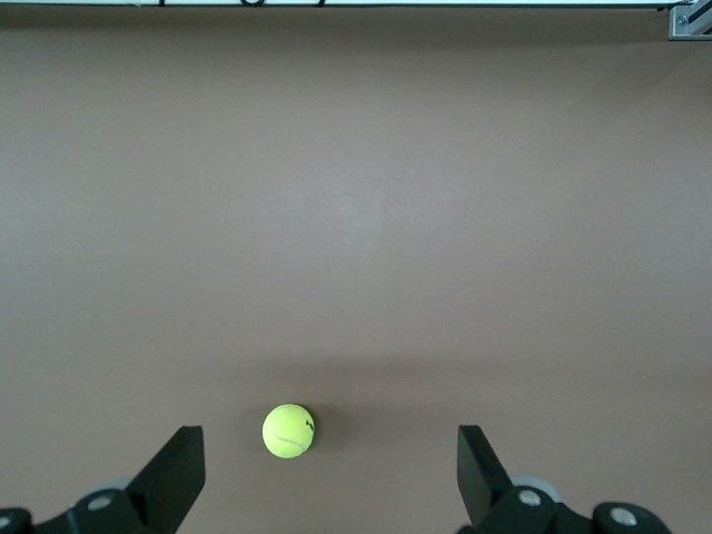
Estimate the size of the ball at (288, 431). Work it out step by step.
True span ≈ 6.4 cm
Edge pixels: (288, 404), (288, 458)
Span in the image = 458 − 404 = 54 px
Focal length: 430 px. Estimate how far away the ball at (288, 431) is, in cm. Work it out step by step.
Depth = focal length × true span / span in the image = 430 × 6.4 / 54 = 51.0 cm
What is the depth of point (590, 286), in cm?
57.0
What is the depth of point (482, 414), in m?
0.572
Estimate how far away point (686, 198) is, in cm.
56.7
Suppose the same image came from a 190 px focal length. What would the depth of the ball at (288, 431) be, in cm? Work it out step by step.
Depth = focal length × true span / span in the image = 190 × 6.4 / 54 = 22.5 cm
